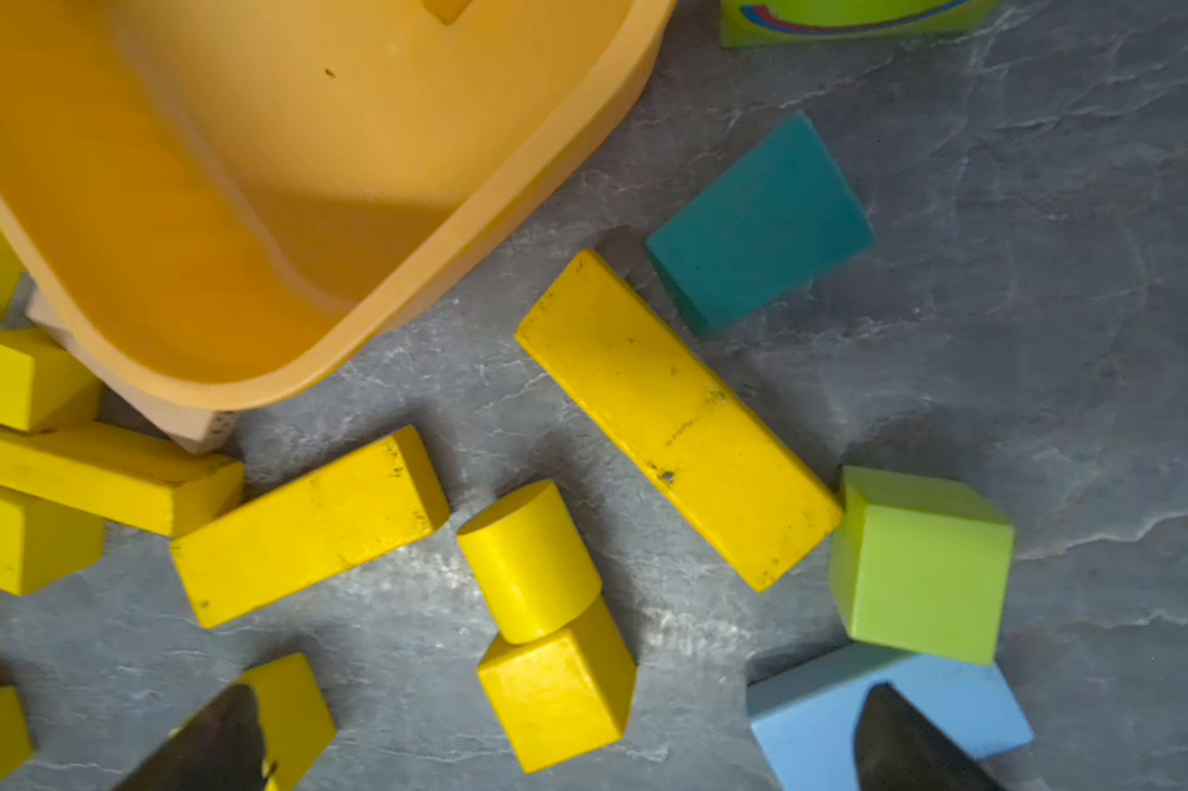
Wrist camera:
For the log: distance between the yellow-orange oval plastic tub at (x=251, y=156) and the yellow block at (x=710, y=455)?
15.9 centimetres
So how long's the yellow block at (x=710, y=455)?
8.9 centimetres
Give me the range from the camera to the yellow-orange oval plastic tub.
19.7 centimetres
